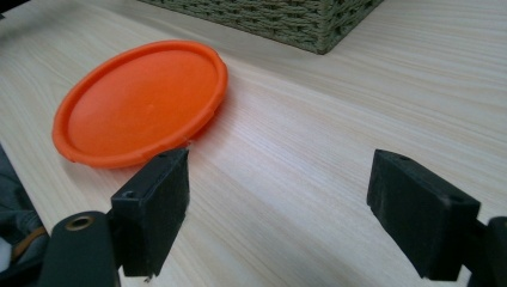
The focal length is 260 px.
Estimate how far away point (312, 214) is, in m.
0.15
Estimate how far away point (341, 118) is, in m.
0.19
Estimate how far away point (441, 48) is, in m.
0.21
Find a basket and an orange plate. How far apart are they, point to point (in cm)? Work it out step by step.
Basket: pixel (309, 24), depth ≈ 22.5 cm
Orange plate: pixel (141, 104), depth ≈ 22.9 cm
Difference across the image ≈ 16.3 cm
Depth difference = 22.9 − 22.5 = 0.4 cm
Straight-line distance = √(difference across the image² + depth difference²) = √(16.3² + 0.4²) = 16.3 cm
